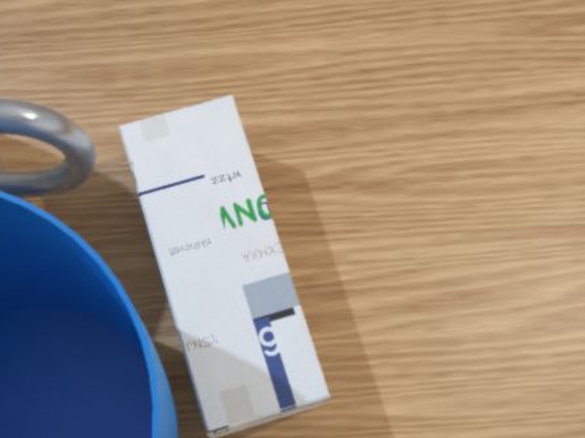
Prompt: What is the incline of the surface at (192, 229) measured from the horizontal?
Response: 0°

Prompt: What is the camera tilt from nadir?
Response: 18°

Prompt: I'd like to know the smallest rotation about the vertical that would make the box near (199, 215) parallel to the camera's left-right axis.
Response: 72°

